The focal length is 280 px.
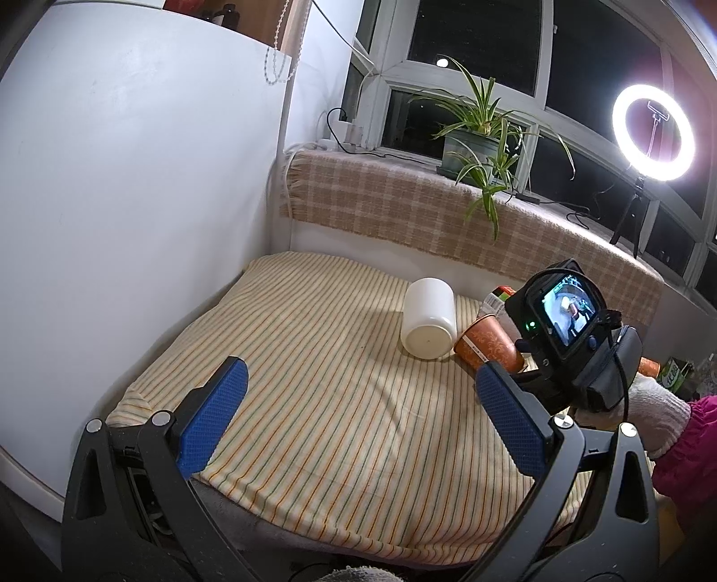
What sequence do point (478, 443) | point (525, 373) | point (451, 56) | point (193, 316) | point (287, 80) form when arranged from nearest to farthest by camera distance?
point (525, 373), point (478, 443), point (193, 316), point (287, 80), point (451, 56)

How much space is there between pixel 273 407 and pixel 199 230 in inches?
10.70

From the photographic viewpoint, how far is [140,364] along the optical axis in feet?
0.891

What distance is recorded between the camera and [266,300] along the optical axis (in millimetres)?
390

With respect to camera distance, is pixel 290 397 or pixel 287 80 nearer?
pixel 290 397

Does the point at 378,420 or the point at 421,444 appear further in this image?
the point at 378,420

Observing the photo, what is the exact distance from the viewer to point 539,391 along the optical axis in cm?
17.1

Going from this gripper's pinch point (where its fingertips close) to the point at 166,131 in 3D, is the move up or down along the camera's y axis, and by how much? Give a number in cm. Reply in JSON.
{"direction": "up", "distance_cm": 21.1}

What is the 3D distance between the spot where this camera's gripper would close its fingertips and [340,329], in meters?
0.239

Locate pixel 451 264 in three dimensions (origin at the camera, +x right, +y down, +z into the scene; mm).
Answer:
(180, -36, 513)

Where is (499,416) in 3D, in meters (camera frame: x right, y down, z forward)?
(0.052, 0.049, 0.083)

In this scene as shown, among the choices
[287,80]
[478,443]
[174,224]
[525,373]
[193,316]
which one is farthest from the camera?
[287,80]

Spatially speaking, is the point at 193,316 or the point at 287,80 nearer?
the point at 193,316

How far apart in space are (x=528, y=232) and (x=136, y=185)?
60.4cm

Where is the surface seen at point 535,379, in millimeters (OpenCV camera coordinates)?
(150, 82, 188)

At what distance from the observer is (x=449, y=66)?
0.899m

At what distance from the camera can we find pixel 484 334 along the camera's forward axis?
312 millimetres

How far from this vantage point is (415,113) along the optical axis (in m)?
1.080

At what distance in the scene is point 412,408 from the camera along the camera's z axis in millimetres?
274

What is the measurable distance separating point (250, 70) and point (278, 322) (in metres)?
0.392

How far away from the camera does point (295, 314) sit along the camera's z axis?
1.234 ft

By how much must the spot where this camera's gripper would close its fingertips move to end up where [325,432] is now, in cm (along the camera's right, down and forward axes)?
(-3.1, 10.7, 10.0)

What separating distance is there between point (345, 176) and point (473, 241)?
26.6cm

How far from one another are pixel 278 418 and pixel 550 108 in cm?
145.8

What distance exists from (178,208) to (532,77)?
1.419m

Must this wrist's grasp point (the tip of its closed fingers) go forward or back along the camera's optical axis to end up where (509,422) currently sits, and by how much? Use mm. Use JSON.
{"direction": "back", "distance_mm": 55}

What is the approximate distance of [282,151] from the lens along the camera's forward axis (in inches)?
19.32
